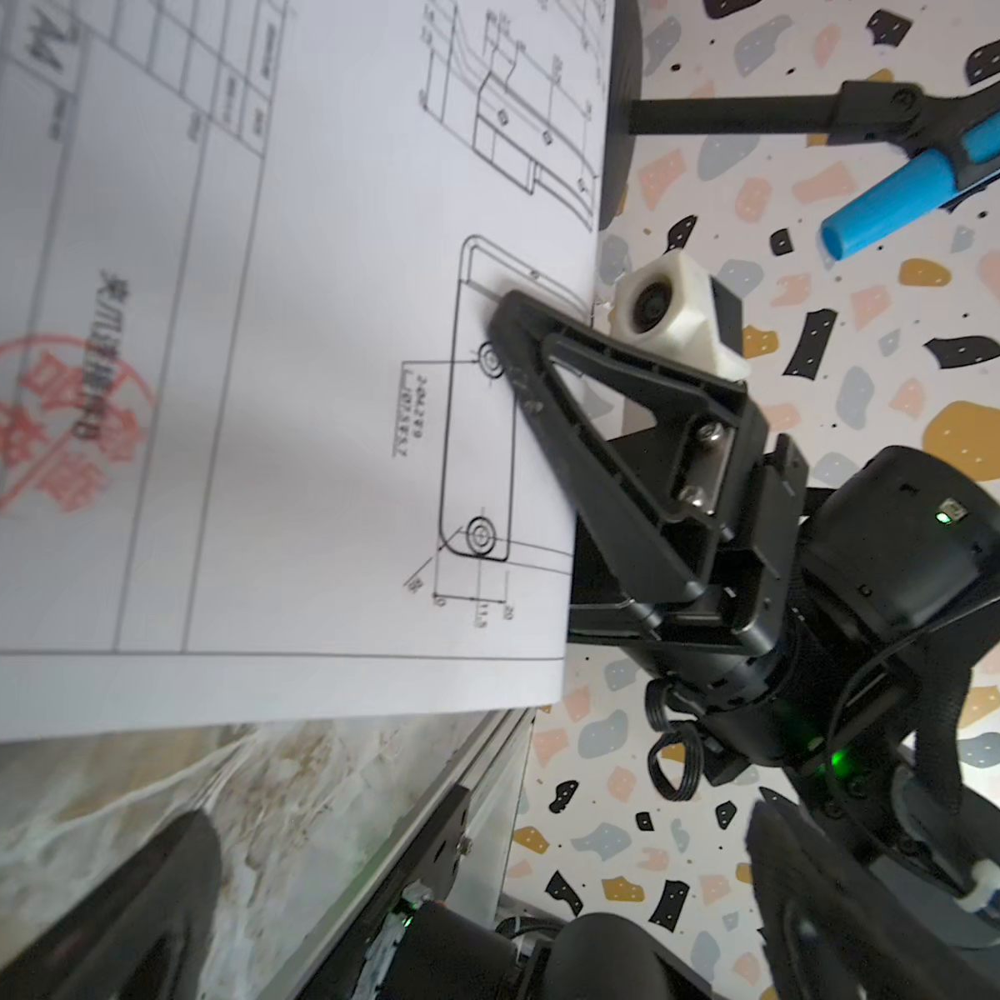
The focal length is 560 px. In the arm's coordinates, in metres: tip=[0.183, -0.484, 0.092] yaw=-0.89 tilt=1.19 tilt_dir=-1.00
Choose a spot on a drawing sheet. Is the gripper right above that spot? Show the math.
Drawing sheet: at (131, 467)
Where the gripper would land: (132, 699)
Offset right in the image ~ 0.001 m
Offset up in the image ~ 0.056 m
Image right, in the arm's axes = (cos(yaw), sin(yaw)) = (cos(-0.89), sin(-0.89)) = (0.629, -0.777)
Image up, in the arm's axes = (-sin(yaw), cos(yaw)) = (0.777, 0.629)
Move = offset right * image right + offset up * image up = 0.001 * (0.629, -0.777) + 0.056 * (0.777, 0.629) = (0.044, 0.034) m
Target = tip + move = (0.183, -0.484) + (0.044, 0.034) = (0.227, -0.450) m
Length of the move = sqrt(0.044**2 + 0.034**2) = 0.056 m
Lined up (within 0.02 m)? 0.056 >= 0.02, so no
